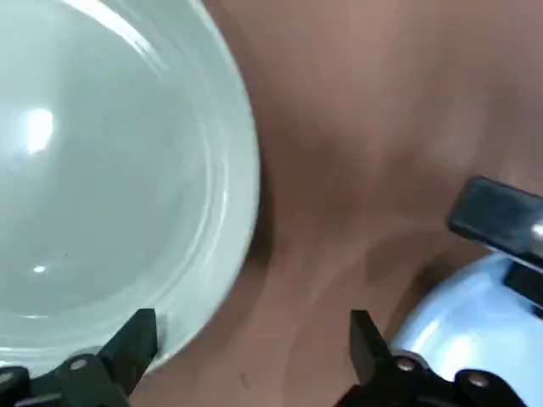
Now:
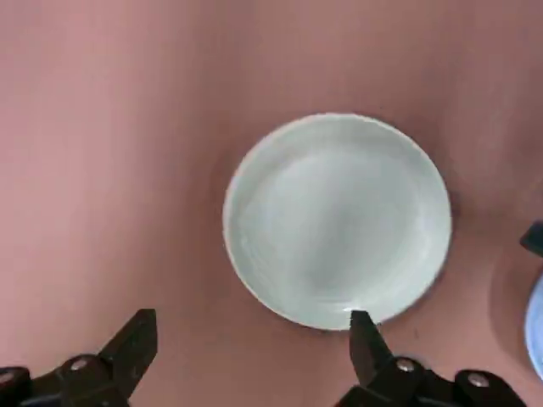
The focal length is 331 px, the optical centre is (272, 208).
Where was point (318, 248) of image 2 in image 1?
[3, 230]
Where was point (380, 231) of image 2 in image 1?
[134, 184]
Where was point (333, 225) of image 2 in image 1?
[27, 179]
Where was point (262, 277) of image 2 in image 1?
out of view
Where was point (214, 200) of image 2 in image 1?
out of view
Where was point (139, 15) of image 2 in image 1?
out of view
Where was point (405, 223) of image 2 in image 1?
[181, 165]
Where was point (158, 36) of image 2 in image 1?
out of view
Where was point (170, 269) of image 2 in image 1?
out of view
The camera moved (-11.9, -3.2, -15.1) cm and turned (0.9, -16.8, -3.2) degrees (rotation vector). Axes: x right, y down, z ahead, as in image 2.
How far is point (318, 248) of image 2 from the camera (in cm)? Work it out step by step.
In image 1: (3, 230)
Lens distortion: small
Without the rotation = (3, 230) rotated by (-0.9, 16.8, 3.2) degrees = (135, 221)
Disparity in x = 135 - 318 = -183 px
Pixels from centre = 135 - 272 = -137 px
Depth = (focal length · move right - pixels from centre · move ahead) / disparity = (331 · (-11.9) - (-137) · (-15.1)) / (-183) = (-3938.9 - 2068.7) / (-183) = -6007.6 / (-183) = 32.8 cm
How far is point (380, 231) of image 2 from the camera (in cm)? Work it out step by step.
In image 1: (134, 184)
Lens distortion: small
Without the rotation = (134, 184) rotated by (-0.9, 16.8, 3.2) degrees = (239, 186)
Disparity in x = 239 - 380 = -141 px
Pixels from centre = 239 - 272 = -33 px
Depth = (focal length · move right - pixels from centre · move ahead) / disparity = (331 · (-11.9) - (-33) · (-15.1)) / (-141) = (-3938.9 - 498.3) / (-141) = -4437.2 / (-141) = 31.5 cm
